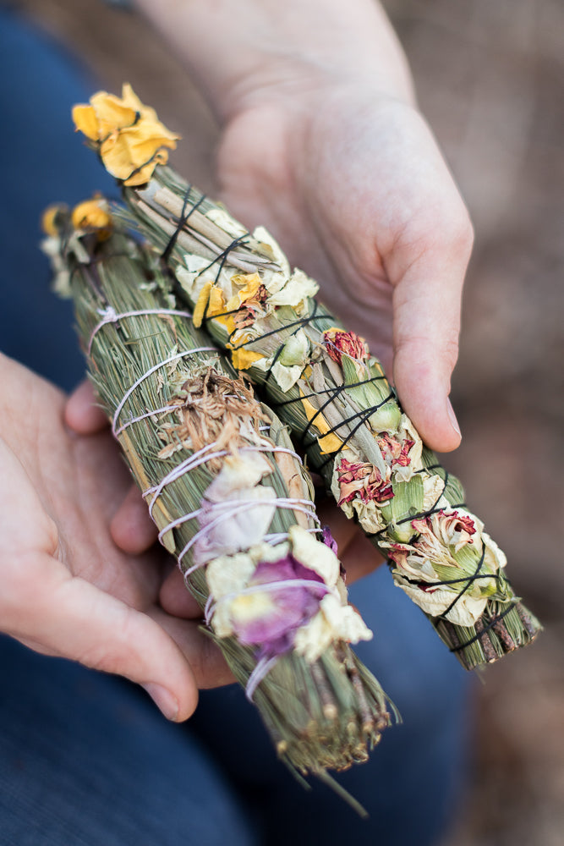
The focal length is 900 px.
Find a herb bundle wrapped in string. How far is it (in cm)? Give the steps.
Location: (221, 499)
Edges: (78, 207), (353, 761)
Apparent span = √((353 - 78)² + (761 - 207)²) = 618 px
Real span ≈ 18.0 cm
Distance from the camera = focal length × real span / apparent span = 900 × 18.0 / 618 = 26.2 cm
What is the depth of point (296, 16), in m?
0.38
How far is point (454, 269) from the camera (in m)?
0.30
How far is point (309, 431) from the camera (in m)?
0.28
